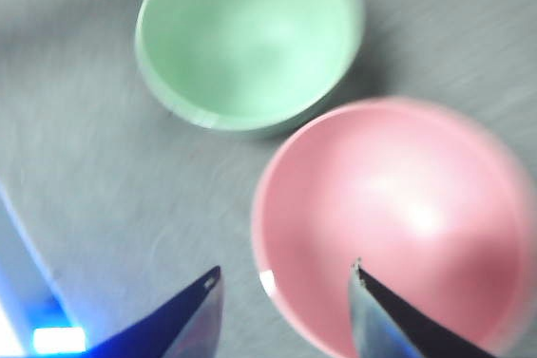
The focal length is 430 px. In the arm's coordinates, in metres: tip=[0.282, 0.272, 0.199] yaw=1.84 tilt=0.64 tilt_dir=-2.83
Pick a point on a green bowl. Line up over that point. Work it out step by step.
Green bowl: at (245, 40)
Where the gripper would land: (290, 293)
Offset right in the image ≈ -0.038 m
Offset up in the image ≈ 0.199 m
Image right, in the arm's axes = (cos(yaw), sin(yaw)) = (cos(1.84), sin(1.84)) = (-0.266, 0.964)
Image up, in the arm's axes = (-sin(yaw), cos(yaw)) = (-0.964, -0.266)
Move = offset right × image right + offset up × image up = -0.038 × (-0.266, 0.964) + 0.199 × (-0.964, -0.266) = (-0.182, -0.090) m
Target = tip + move = (0.282, 0.272) + (-0.182, -0.090) = (0.100, 0.182) m
Length of the move = √((-0.182)² + (-0.090)²) = 0.203 m
Lined up to begin with (within 0.02 m)? 0.203 ≥ 0.02, so no
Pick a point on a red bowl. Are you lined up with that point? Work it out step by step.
Red bowl: at (404, 224)
Where the gripper would land: (290, 293)
Offset right in the image ≈ 0.079 m
Offset up in the image ≈ 0.050 m
Image right, in the arm's axes = (cos(yaw), sin(yaw)) = (cos(1.84), sin(1.84)) = (-0.266, 0.964)
Image up, in the arm's axes = (-sin(yaw), cos(yaw)) = (-0.964, -0.266)
Move = offset right × image right + offset up × image up = 0.079 × (-0.266, 0.964) + 0.050 × (-0.964, -0.266) = (-0.069, 0.063) m
Target = tip + move = (0.282, 0.272) + (-0.069, 0.063) = (0.213, 0.335) m
Length of the move = √((-0.069)² + 0.063²) = 0.093 m
Lined up (within 0.02 m)? 0.093 ≥ 0.02, so no
